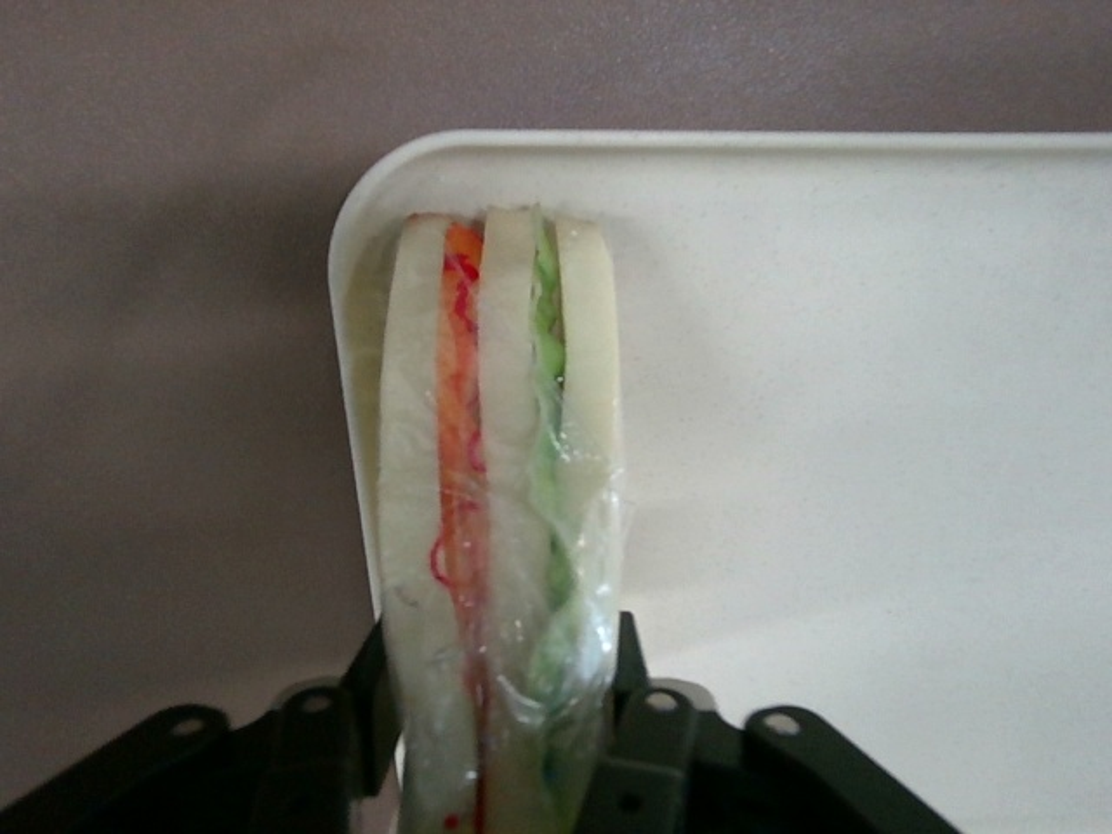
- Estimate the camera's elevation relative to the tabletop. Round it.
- It's 7 inches up.
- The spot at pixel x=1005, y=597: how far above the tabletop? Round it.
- Its height is 0 inches.
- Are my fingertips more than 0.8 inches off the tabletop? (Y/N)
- Y
